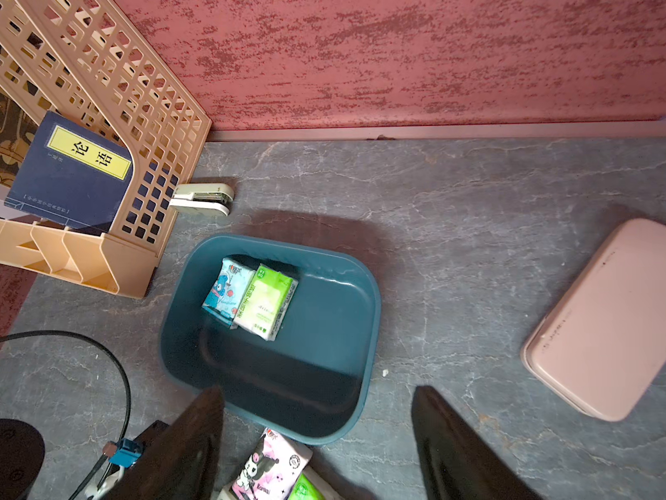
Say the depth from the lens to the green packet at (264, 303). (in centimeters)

About 33.0cm from the camera.

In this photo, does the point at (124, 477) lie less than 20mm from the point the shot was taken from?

No

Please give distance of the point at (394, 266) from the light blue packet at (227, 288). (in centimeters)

roughly 20.7cm

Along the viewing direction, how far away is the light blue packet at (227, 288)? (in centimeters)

Estimated at 34.5cm.

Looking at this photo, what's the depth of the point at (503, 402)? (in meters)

Depth: 0.276m.

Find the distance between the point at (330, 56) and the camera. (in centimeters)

Close to 34.3cm.

